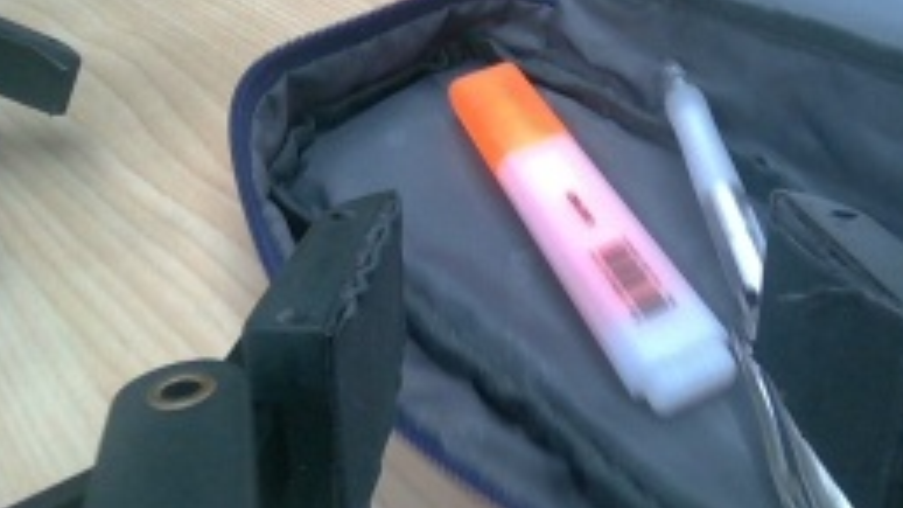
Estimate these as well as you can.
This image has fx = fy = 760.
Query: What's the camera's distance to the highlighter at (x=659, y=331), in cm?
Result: It's 17 centimeters away.
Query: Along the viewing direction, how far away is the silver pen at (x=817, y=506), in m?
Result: 0.15 meters.
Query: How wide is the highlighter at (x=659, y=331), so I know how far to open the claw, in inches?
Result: Something like 1 inch.
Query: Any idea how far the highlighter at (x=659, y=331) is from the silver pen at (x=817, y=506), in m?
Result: Roughly 0.05 meters in a straight line.
